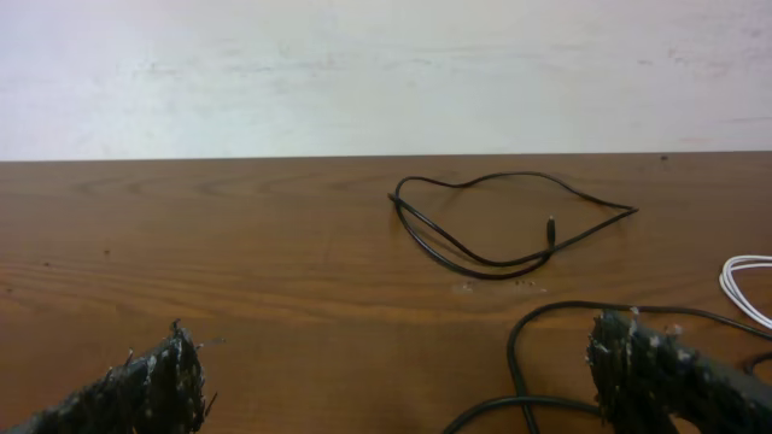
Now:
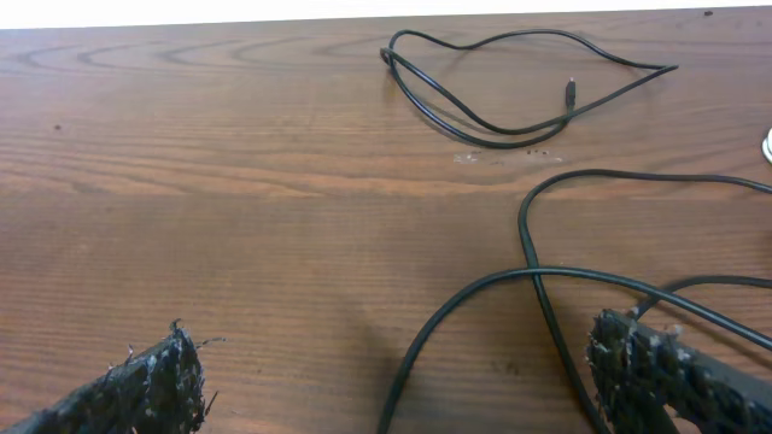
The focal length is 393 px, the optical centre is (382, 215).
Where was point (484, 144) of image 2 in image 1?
[477, 275]
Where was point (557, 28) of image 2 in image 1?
[537, 169]
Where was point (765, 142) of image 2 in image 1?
[721, 277]
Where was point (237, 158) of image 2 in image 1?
[261, 284]
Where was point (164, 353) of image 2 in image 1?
on the gripper
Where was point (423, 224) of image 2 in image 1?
[425, 351]
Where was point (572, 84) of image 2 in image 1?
[552, 222]
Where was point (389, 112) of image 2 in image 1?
[394, 244]
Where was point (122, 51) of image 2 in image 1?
[166, 182]
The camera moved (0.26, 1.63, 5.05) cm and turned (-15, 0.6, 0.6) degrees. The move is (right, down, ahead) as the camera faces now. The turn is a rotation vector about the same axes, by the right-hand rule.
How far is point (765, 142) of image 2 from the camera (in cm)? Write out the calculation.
Match in image 1: (721, 277)
Lens distortion: small
Corrected for the turn = (721, 277) rotated by (15, -0.6, -0.6) degrees = (712, 170)
Shift in x = 712 − 765 = -53 px
Pixels from centre = 712 − 382 = 330 px
Depth = (focal length × move right − pixels from centre × move ahead) / shift = (393 × 0.26 − 330 × 5.05) / (-53) = (102.18 − 1666.5) / (-53) = -1564.32 / (-53) = 29.5 cm
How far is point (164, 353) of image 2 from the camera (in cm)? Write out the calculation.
Match in image 1: it moves with the camera, so can't triangulate
Depth ≈ 8.3 cm
